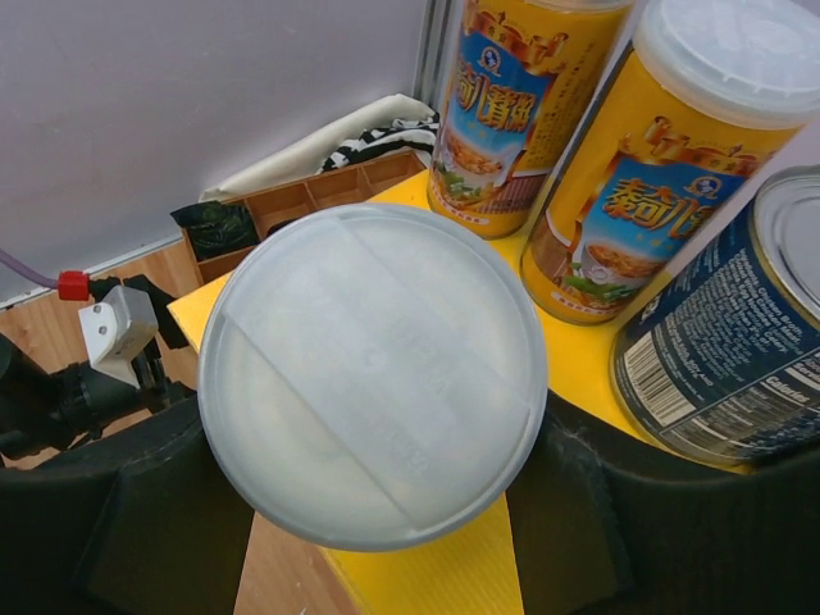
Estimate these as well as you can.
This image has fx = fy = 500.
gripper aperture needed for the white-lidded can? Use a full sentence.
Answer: The estimated width of the white-lidded can is 6.7 centimetres.
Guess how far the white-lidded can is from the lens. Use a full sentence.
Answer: The z-distance from the camera to the white-lidded can is 9.5 centimetres.
